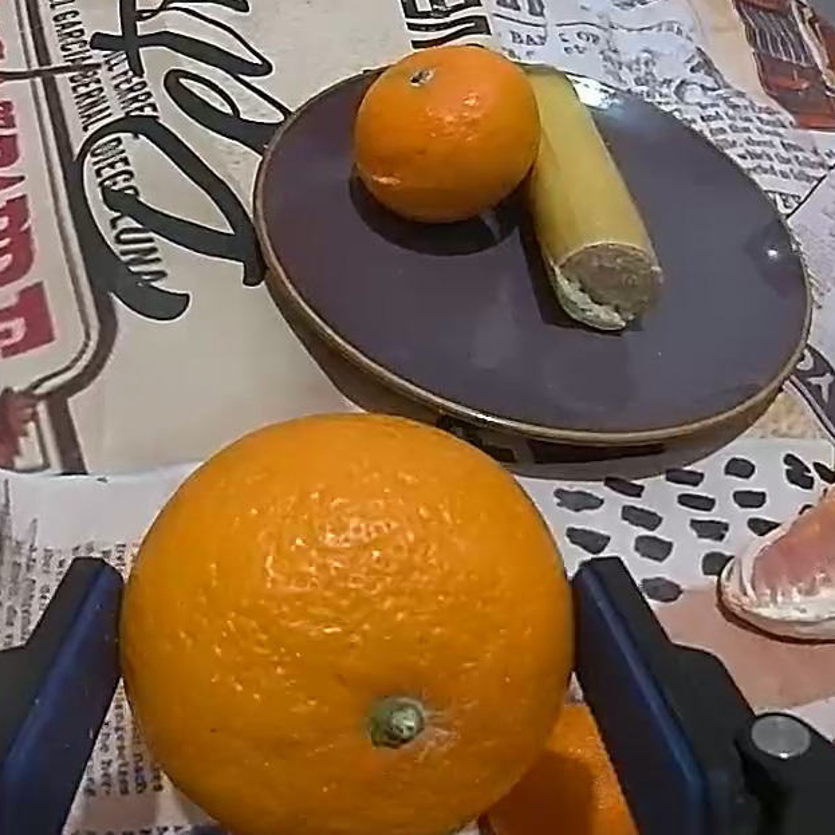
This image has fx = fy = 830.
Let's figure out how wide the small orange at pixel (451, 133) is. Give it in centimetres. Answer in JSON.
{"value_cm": 6.1}

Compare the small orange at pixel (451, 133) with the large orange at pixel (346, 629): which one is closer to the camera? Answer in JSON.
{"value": "large orange"}

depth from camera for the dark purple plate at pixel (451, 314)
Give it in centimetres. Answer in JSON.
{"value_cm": 25.5}

